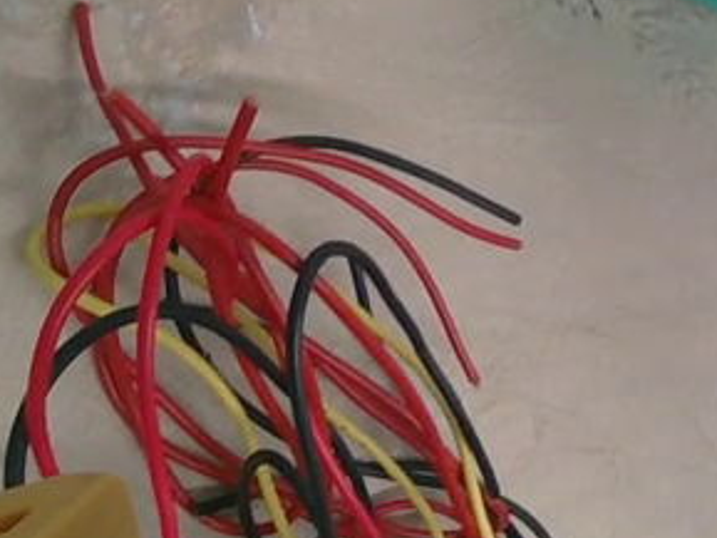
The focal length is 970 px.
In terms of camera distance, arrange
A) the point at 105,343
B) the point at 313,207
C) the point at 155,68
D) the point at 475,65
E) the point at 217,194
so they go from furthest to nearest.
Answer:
the point at 475,65, the point at 313,207, the point at 155,68, the point at 105,343, the point at 217,194

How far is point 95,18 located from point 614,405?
0.236m

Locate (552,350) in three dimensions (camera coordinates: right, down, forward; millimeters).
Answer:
(71, 29, 351)

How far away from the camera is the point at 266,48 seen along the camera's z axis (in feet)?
0.932

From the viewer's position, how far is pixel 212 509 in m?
0.248

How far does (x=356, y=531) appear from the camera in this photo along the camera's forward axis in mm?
262

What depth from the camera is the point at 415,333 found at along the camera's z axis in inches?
10.35

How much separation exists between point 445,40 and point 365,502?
0.161 meters

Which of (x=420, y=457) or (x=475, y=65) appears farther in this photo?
(x=475, y=65)

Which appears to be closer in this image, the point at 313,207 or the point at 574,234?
the point at 313,207

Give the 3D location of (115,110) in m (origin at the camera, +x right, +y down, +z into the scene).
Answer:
(-0.057, -0.038, 0.236)

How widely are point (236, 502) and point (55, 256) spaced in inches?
2.95

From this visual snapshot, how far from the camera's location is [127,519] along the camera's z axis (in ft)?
0.329

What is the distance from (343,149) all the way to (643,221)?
0.564 ft

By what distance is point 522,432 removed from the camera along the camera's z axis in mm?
335

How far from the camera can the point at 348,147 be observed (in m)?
0.290

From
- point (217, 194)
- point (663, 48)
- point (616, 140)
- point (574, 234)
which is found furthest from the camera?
point (663, 48)

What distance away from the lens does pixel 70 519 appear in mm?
88

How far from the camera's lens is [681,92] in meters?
0.443

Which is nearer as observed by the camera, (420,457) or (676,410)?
(420,457)

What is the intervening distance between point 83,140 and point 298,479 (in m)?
0.097

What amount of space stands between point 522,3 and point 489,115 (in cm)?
5.6

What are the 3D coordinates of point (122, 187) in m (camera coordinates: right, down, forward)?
(-0.058, -0.021, 0.249)
